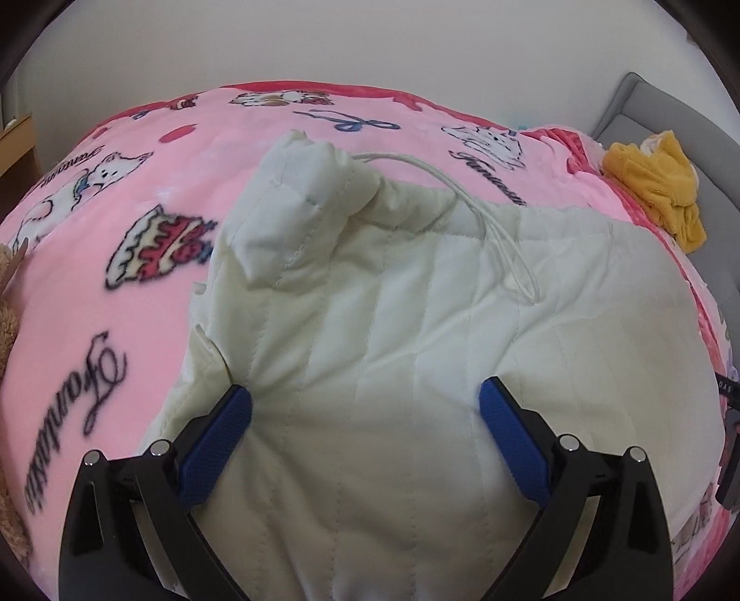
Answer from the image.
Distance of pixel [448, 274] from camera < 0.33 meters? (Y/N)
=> Y
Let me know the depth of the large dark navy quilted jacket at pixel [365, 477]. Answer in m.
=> I can't spot any large dark navy quilted jacket.
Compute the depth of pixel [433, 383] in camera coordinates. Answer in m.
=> The depth is 0.139 meters.
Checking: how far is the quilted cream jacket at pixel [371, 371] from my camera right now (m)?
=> Looks like 0.139 meters.
